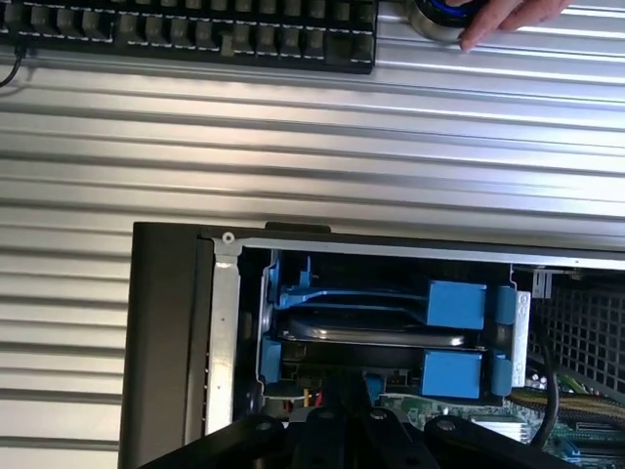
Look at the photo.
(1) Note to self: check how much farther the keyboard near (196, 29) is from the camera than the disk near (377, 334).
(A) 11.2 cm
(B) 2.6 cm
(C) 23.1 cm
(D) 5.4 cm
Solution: A
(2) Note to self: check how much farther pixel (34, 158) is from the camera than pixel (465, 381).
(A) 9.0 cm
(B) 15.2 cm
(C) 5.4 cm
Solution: B
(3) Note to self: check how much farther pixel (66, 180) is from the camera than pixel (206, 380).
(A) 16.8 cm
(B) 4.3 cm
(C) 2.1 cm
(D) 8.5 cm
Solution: A
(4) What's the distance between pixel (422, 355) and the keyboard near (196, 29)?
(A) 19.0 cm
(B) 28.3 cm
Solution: B
